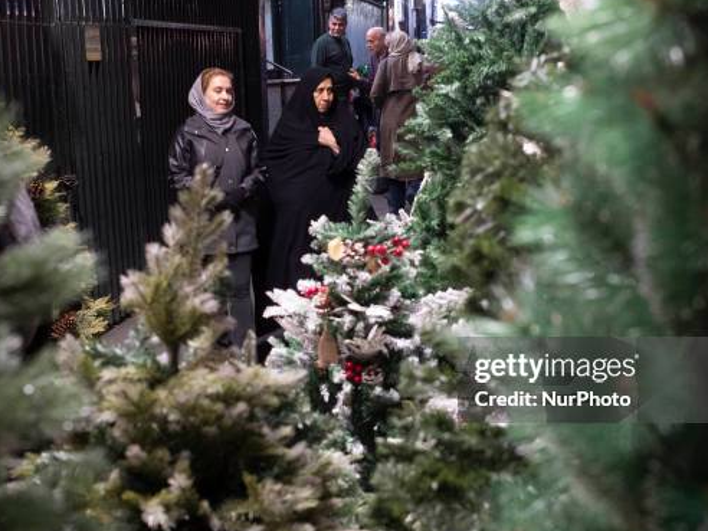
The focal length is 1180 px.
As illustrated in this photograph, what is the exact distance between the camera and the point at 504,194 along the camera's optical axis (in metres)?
2.03

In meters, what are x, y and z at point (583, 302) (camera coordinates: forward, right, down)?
(1.35, 0.26, 0.04)

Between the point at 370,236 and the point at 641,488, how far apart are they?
12.0 ft

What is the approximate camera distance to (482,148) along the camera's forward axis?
2.17 meters

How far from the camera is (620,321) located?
133 centimetres

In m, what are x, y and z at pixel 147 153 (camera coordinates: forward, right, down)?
(10.01, -1.74, -0.94)

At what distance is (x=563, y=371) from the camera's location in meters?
1.58

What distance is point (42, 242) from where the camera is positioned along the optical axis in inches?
63.1

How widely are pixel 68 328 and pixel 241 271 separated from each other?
2535 mm

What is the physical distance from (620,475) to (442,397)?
1.36 m

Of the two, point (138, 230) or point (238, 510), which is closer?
point (238, 510)

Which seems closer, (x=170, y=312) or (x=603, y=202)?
(x=603, y=202)

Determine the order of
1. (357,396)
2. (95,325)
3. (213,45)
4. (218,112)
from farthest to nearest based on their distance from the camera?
1. (213,45)
2. (218,112)
3. (95,325)
4. (357,396)

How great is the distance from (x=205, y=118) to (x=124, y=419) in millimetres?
5614

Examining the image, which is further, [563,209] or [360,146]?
[360,146]

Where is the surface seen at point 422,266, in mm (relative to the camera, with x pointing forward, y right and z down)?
(4749, 274, 6)

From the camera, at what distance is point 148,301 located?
7.92ft

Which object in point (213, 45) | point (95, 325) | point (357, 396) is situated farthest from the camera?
point (213, 45)

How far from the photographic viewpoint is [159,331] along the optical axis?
2.44m

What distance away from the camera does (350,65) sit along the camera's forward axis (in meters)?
12.8

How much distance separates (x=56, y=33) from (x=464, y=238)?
6.89 meters

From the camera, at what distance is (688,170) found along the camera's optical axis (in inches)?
45.5

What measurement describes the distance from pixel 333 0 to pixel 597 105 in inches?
662
